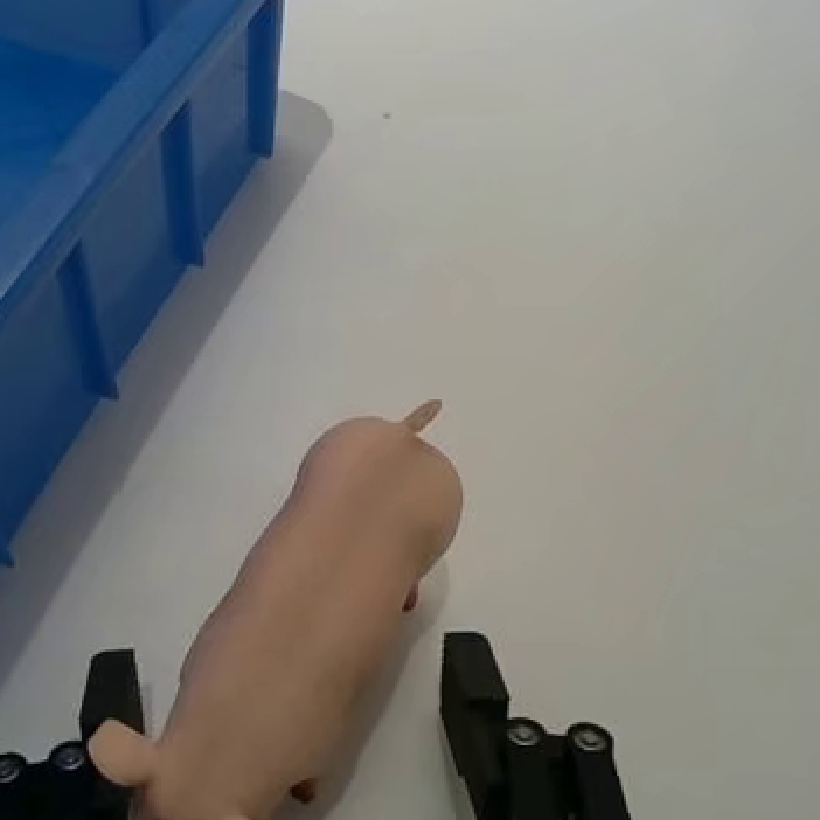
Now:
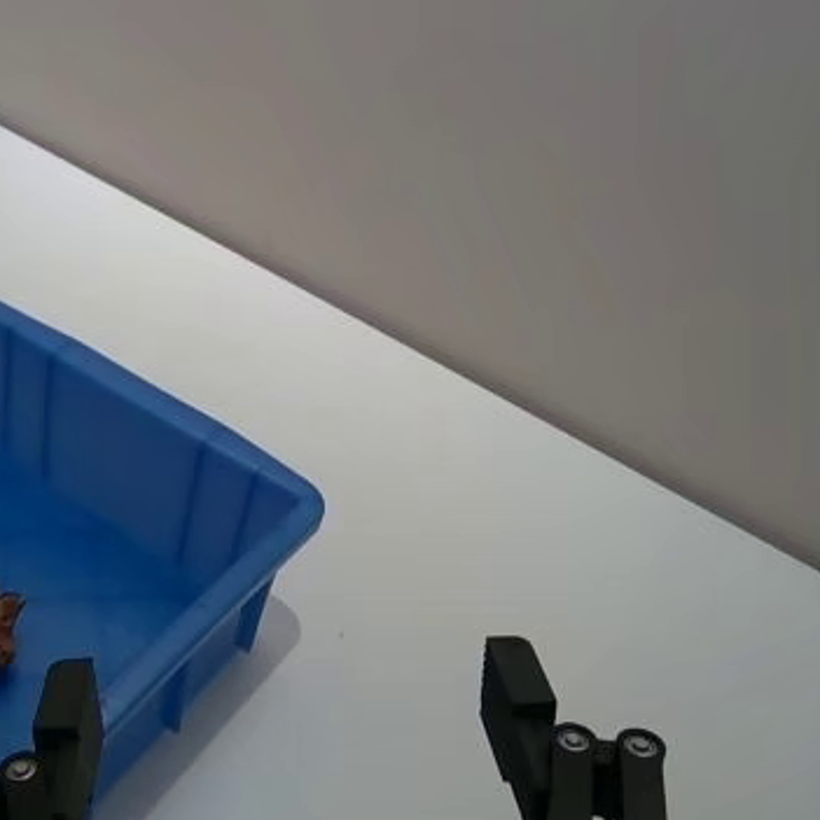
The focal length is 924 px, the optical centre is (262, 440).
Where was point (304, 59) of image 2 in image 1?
out of view
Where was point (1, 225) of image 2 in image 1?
out of view
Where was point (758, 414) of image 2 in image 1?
out of view
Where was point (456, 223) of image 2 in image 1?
out of view
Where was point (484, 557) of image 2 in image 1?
out of view
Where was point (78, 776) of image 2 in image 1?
on the gripper
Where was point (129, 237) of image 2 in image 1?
out of view
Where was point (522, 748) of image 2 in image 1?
on the gripper
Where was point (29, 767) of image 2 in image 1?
on the gripper
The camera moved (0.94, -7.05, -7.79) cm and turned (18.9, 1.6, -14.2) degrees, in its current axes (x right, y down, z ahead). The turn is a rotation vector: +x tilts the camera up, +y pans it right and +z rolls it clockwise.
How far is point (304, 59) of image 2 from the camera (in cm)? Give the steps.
Same point in image 1: out of view, so can't triangulate
Depth ≈ 53.1 cm
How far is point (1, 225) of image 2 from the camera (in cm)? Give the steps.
Same point in image 1: out of view, so can't triangulate
Depth ≈ 57.3 cm
